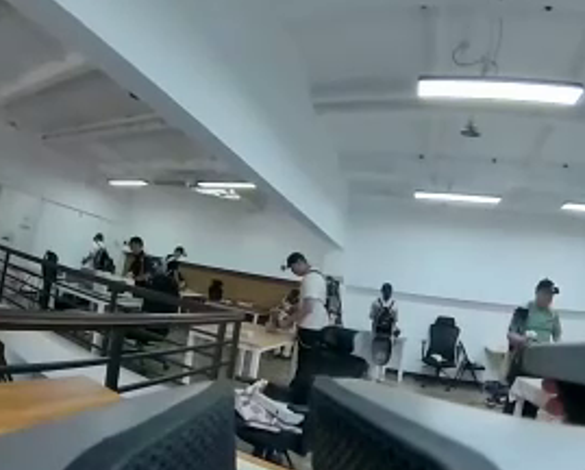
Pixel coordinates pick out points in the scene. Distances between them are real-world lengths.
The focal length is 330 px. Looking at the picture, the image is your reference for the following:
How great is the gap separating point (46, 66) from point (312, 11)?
390.2 centimetres

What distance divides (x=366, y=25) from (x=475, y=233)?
4538mm

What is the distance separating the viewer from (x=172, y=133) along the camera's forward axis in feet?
17.278

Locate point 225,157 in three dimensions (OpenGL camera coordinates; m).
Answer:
(-0.507, 0.586, -2.404)

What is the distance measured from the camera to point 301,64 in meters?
3.293

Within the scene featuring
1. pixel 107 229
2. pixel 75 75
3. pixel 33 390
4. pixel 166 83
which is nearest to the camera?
pixel 33 390

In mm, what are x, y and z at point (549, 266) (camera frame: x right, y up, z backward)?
(4775, -603, -5305)

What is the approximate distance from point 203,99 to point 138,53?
56.5cm

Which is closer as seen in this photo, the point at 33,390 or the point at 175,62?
the point at 33,390

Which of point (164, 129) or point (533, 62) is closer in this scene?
point (533, 62)

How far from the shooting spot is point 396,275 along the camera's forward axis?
19.750 feet

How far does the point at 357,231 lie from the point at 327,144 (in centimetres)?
224.3

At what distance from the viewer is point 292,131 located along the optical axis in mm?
3315

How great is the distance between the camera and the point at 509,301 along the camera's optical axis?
5.428 m

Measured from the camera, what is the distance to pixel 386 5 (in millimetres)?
2412

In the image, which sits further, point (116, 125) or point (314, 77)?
point (116, 125)

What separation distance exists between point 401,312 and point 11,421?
19.781ft

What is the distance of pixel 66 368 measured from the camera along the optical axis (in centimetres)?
122.9

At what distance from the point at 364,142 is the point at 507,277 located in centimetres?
370.7

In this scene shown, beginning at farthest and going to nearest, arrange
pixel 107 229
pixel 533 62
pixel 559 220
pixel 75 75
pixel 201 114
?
pixel 107 229 > pixel 559 220 > pixel 75 75 > pixel 533 62 > pixel 201 114

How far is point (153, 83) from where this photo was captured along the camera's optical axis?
1.474 metres

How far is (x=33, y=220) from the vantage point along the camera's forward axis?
556.0cm

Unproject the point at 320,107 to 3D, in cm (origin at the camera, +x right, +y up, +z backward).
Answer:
(34.7, 151.9, -376.4)
